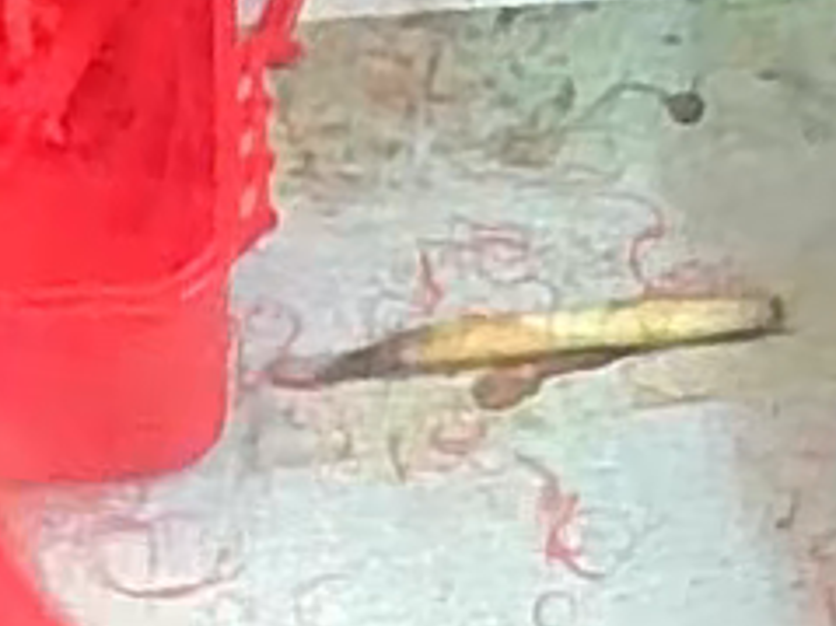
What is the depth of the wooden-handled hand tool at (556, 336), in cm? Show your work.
Edge pixels: (271, 367), (781, 310)
Real size across the view ~ 16.1 cm
Size in the image = sqrt((781 - 271)**2 + (367 - 310)**2) = 513 px
Focal length ~ 2030 px
Distance = focal length * real size / size in the image = 2030 * 16.1 / 513 = 63.7 cm
